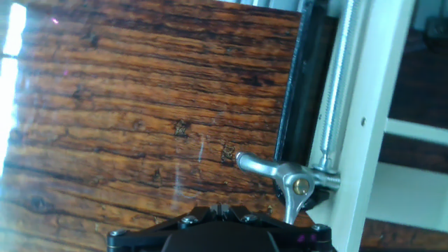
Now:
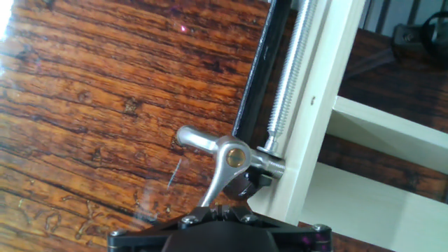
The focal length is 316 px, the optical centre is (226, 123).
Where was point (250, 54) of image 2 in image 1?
[286, 65]
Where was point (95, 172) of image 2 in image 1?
[158, 191]
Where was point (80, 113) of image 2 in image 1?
[137, 140]
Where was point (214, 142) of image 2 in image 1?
[275, 168]
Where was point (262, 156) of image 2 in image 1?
[319, 174]
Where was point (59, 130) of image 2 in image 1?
[120, 158]
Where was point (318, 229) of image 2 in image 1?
on the gripper
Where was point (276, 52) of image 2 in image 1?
[314, 64]
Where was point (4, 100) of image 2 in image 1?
[67, 137]
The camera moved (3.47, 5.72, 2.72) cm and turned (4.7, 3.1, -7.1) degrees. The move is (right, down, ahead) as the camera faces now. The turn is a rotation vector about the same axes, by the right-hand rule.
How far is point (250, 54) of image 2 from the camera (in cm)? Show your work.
Same point in image 1: (286, 65)
Lens distortion: small
With the camera's turn undone = (286, 65) rotated by (-4.7, -3.1, 7.1) degrees = (273, 98)
Disparity in y = 98 - 54 = 44 px
Pixels from centre = 98 - 123 = -25 px
Depth = (focal length * move down - pixels from centre * move ahead) / disparity = (316 * 5.72 - (-25) * 2.72) / 44 = (1807.52 - (-68)) / 44 = 1875.52 / 44 = 42.6 cm
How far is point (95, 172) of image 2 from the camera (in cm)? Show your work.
Same point in image 1: (158, 191)
Lens distortion: small
With the camera's turn undone = (158, 191) rotated by (-4.7, -3.1, 7.1) degrees = (128, 209)
Disparity in y = 209 - 172 = 37 px
Pixels from centre = 209 - 123 = 86 px
Depth = (focal length * move down - pixels from centre * move ahead) / disparity = (316 * 5.72 - 86 * 2.72) / 37 = (1807.52 - 233.92) / 37 = 1573.6 / 37 = 42.5 cm
